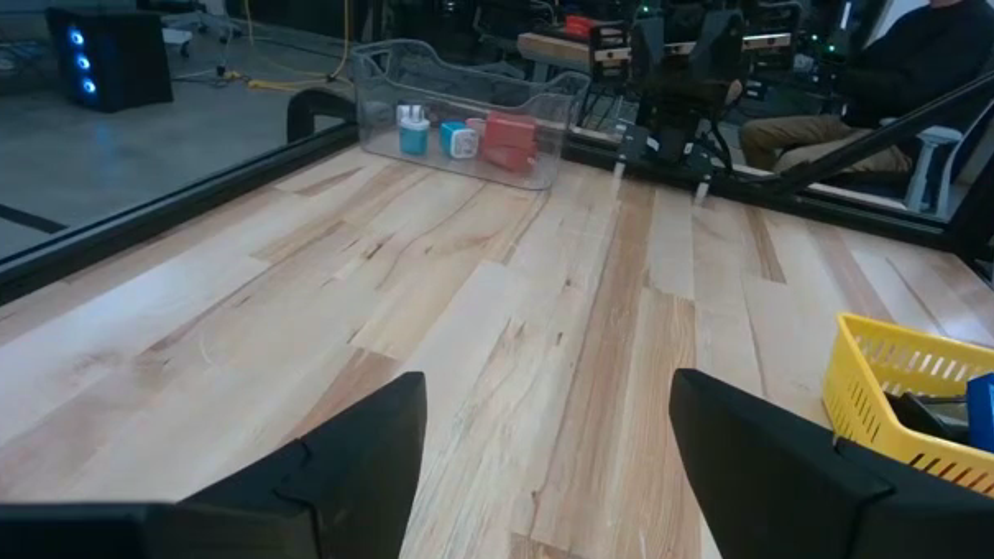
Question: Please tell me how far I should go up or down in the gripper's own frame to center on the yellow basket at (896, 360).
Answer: The gripper should go 4 inches down.

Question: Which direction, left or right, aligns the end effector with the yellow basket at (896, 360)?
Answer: Hmm, right.

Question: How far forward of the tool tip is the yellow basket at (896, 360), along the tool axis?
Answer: Around 8 inches forward.

